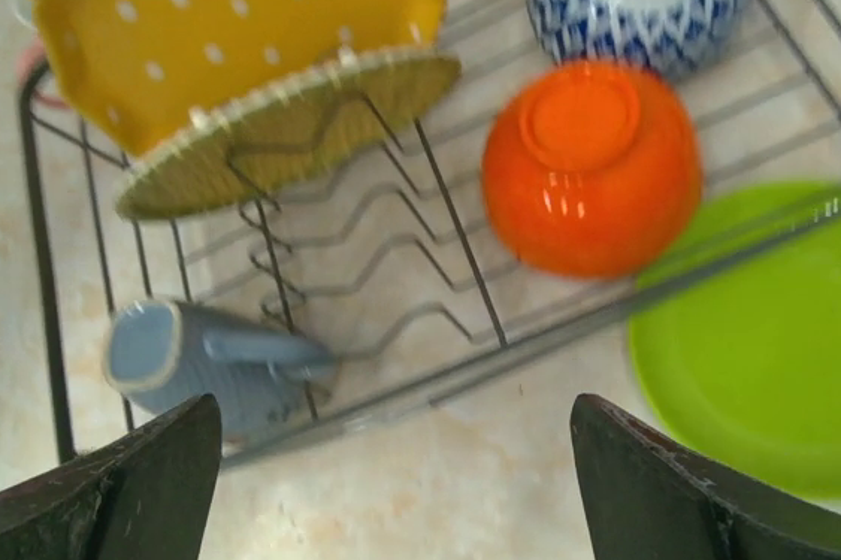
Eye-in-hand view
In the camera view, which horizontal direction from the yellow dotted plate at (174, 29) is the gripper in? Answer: Right
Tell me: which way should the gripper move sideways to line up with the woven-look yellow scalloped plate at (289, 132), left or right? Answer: Left
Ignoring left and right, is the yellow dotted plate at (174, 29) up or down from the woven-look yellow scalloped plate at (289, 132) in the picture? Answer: Up
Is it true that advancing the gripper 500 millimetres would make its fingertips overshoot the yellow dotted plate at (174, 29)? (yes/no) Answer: Yes
